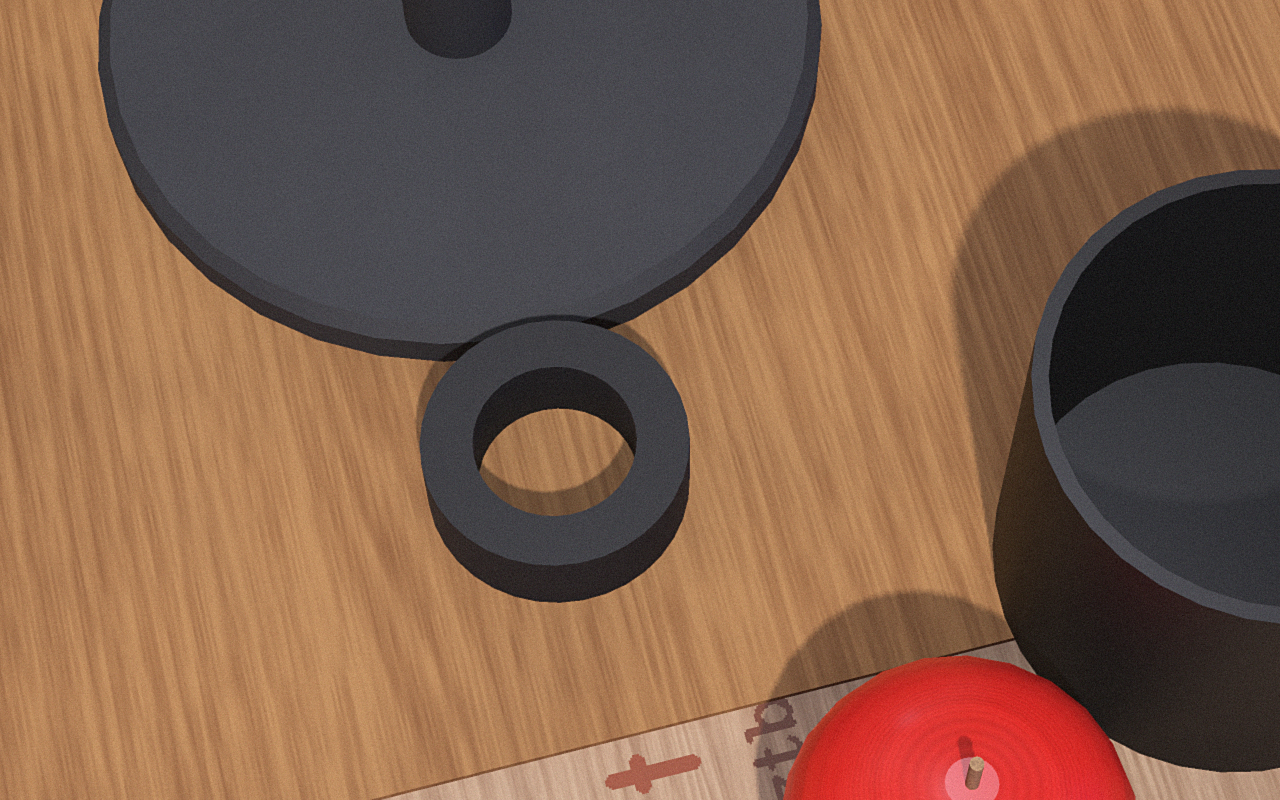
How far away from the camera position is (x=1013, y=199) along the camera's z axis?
0.63 metres

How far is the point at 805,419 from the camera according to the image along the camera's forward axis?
0.61 metres

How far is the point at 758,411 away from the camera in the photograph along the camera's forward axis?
0.61 metres

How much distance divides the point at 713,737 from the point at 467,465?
7.1 cm

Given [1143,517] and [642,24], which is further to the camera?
[642,24]

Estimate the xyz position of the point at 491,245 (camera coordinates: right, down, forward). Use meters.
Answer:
(-0.030, -0.031, 0.611)

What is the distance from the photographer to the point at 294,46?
2.075 feet

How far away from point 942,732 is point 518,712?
9.8cm

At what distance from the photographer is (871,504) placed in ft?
1.97

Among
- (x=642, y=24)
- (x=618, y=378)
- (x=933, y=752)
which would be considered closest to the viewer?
(x=933, y=752)

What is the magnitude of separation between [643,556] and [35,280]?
14.3 cm

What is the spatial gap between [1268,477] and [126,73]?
0.25 m

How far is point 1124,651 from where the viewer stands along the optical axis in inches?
21.30

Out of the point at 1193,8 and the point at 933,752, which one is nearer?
the point at 933,752

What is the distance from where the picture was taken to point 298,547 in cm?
59.8

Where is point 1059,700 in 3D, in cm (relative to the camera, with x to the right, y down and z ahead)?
(7.4, 5.3, 53.1)

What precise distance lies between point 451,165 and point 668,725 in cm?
12.5

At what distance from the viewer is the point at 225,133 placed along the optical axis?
0.62 meters

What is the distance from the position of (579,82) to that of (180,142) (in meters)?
0.08

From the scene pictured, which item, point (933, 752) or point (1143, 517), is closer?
point (933, 752)

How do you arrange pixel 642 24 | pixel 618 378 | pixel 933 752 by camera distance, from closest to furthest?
pixel 933 752, pixel 618 378, pixel 642 24

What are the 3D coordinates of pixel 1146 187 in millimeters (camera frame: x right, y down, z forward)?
(106, -44, 631)

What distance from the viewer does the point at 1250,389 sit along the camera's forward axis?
0.60m
